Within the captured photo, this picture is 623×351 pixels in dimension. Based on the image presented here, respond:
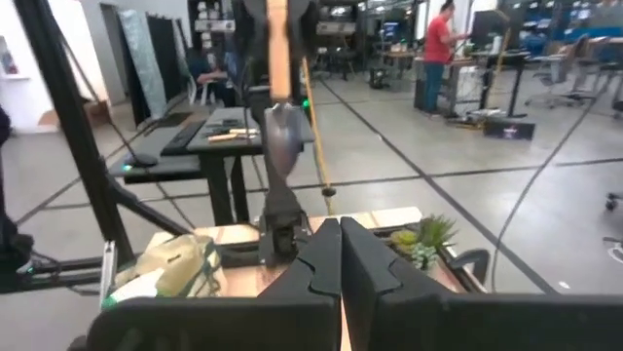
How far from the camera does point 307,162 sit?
3663mm

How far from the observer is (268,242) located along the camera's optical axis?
77.3cm

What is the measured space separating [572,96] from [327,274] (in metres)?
7.061

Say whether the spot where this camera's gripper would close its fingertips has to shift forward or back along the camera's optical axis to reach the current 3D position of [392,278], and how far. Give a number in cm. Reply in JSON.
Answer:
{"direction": "back", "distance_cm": 4.4}

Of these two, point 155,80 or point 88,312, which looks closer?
point 88,312

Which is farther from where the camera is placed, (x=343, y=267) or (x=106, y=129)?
(x=106, y=129)

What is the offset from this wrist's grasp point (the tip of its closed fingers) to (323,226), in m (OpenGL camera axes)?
(-0.006, 0.004, 0.014)

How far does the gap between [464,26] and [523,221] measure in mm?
4114

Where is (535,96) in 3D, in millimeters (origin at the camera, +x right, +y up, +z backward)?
(3967, 1416, -5460)

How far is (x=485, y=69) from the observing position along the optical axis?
4.450m

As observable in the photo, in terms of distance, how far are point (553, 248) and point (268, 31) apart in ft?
8.328

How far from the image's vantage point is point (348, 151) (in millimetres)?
3898

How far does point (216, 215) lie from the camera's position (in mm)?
1280

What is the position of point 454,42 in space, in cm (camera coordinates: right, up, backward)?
(216.6, 200.5, -467.0)

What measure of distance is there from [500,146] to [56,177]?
16.893 feet

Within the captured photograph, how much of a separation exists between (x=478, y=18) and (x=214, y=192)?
15.256 ft

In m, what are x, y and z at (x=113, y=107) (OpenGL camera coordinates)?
(-3.446, 1.224, -5.531)

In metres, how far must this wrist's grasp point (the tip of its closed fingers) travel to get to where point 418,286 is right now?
0.049

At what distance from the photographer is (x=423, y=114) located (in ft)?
17.273

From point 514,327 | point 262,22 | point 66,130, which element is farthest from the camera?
point 66,130

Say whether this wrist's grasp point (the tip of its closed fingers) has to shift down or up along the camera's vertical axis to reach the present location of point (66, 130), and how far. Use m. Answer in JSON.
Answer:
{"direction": "up", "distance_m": 0.104}

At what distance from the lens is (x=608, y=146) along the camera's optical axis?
3.632m

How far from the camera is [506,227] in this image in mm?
2305

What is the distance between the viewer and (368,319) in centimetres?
7.0

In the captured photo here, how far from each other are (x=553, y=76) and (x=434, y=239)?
21.218ft

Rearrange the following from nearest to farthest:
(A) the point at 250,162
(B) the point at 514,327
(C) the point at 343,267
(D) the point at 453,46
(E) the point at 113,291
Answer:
1. (B) the point at 514,327
2. (C) the point at 343,267
3. (E) the point at 113,291
4. (A) the point at 250,162
5. (D) the point at 453,46

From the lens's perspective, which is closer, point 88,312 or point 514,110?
point 88,312
